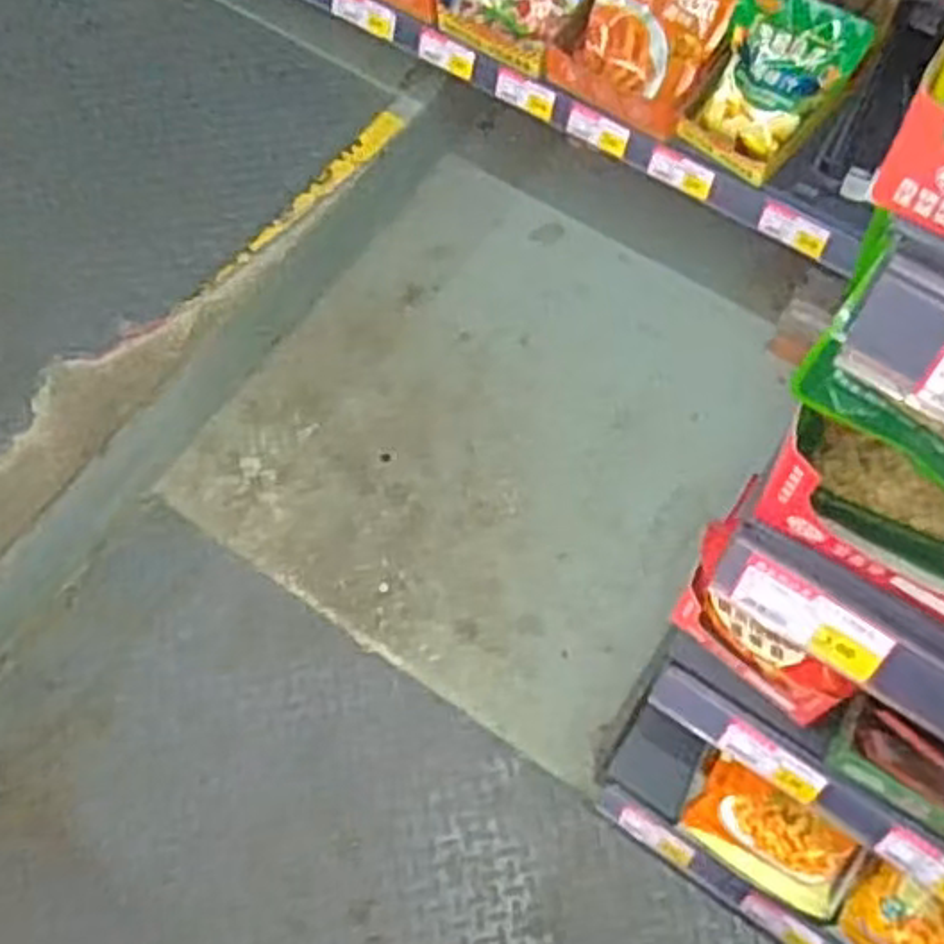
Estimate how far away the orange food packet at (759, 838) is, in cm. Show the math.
Opposite edges: (694, 792), (846, 890)
Physical span ≈ 17.0 cm
Span in the image = √((846 - 694)² + (890 - 792)²) = 181 px
Focal length ≈ 1070 px
Depth = focal length · physical span / span in the image = 1070 · 17.0 / 181 = 100.5 cm
